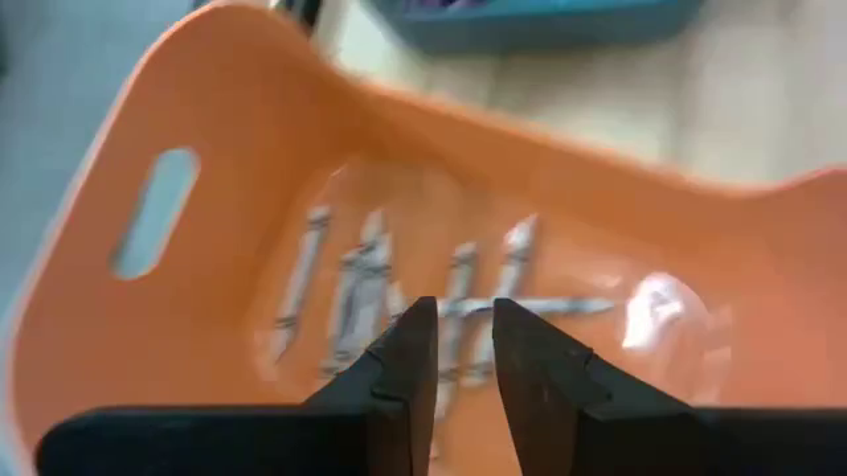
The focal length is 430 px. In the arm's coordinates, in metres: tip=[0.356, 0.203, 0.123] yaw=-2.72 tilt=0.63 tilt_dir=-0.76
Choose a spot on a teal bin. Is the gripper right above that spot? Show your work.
Teal bin: at (495, 25)
Going straight down, the gripper lands at: (511, 328)
Error right in the picture ≈ 0.003 m
Error up in the picture ≈ 0.153 m
Picture right, in the arm's axes = (cos(yaw), sin(yaw)) = (cos(-2.72), sin(-2.72)) = (-0.912, -0.409)
Picture up, in the arm's axes = (-sin(yaw), cos(yaw)) = (0.409, -0.912)
Move = error right * picture right + error up * picture up = 0.003 * (-0.912, -0.409) + 0.153 * (0.409, -0.912) = (0.060, -0.141) m
New position = tip + move = (0.356, 0.203) + (0.060, -0.141) = (0.416, 0.062) m
Distance to move = sqrt(0.060^2 + (-0.141)^2) = 0.153 m
Lined up (within 0.02 m)? 0.153 >= 0.02, so no
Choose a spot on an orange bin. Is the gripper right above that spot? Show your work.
Orange bin: at (307, 139)
Going straight down, the gripper lands at: (511, 328)
Error right in the picture ≈ -0.099 m
Error up in the picture ≈ 0.099 m
Picture right, in the arm's axes = (cos(yaw), sin(yaw)) = (cos(-2.72), sin(-2.72)) = (-0.912, -0.409)
Picture up, in the arm's axes = (-sin(yaw), cos(yaw)) = (0.409, -0.912)
Move = error right * picture right + error up * picture up = -0.099 * (-0.912, -0.409) + 0.099 * (0.409, -0.912) = (0.131, -0.050) m
New position = tip + move = (0.356, 0.203) + (0.131, -0.050) = (0.487, 0.153) m
Distance to move = sqrt(0.131^2 + (-0.050)^2) = 0.140 m
Lined up (within 0.02 m)? 0.140 >= 0.02, so no
